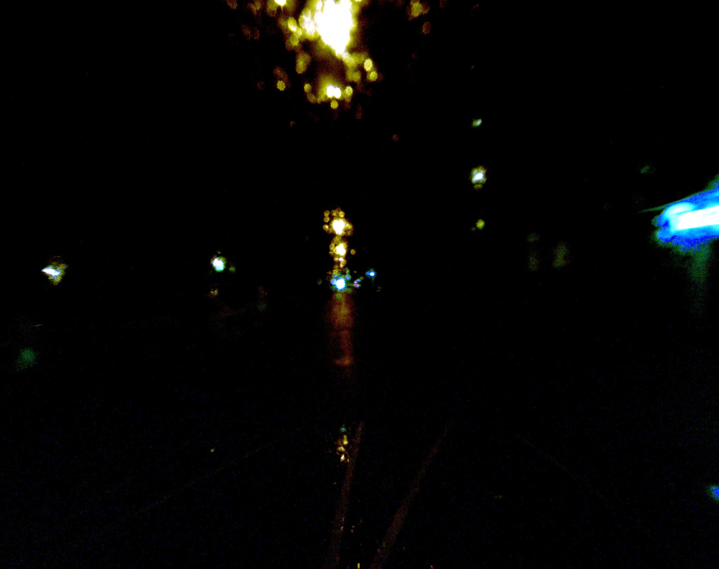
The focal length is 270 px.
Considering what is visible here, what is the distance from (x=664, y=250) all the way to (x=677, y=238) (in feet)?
1.22

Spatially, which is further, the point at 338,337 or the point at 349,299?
the point at 349,299

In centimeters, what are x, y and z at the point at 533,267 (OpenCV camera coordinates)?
(764, -74, 1167)

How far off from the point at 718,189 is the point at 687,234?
1.34 metres

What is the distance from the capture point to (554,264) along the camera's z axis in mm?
10450

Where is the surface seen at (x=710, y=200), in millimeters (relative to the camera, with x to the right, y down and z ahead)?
(6503, -1542, 4901)

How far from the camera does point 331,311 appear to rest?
16.1 metres

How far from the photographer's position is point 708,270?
6048mm

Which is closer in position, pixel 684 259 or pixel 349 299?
pixel 684 259

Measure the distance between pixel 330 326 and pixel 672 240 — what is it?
9.92 metres

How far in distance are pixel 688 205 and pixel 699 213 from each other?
1.08 metres

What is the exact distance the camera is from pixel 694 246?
5.94m

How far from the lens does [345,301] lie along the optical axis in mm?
23334

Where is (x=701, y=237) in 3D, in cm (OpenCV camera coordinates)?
(768, -105, 594)

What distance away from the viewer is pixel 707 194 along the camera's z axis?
15.9 ft

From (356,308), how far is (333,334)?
7.87 metres

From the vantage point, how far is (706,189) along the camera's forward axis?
5787 mm

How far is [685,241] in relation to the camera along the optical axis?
239 inches

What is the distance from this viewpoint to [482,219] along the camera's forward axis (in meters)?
15.3

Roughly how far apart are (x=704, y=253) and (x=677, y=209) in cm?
159
